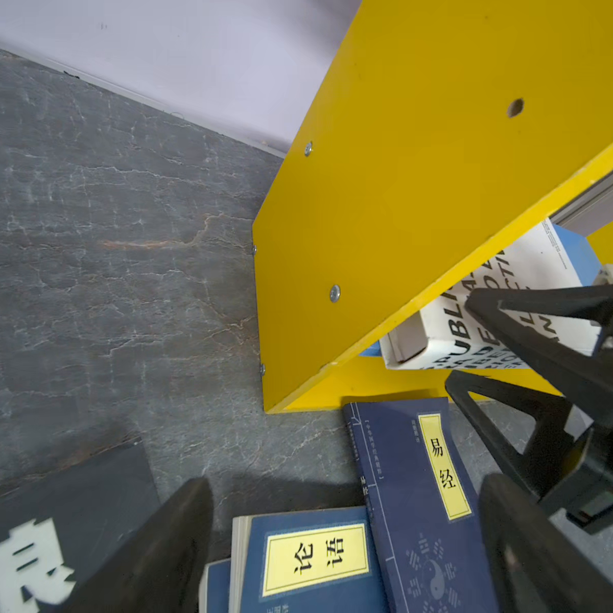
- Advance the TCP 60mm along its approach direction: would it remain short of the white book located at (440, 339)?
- yes
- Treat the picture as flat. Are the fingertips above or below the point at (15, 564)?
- The fingertips appear above the point at (15, 564) in the picture.
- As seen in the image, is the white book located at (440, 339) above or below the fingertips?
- The white book located at (440, 339) appears above the fingertips in the image.
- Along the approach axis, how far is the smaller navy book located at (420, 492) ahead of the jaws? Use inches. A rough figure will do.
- Roughly 6in ahead of the tips.
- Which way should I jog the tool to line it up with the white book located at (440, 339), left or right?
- right
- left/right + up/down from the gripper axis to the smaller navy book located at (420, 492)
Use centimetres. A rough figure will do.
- The gripper should go 8cm right and 20cm down.
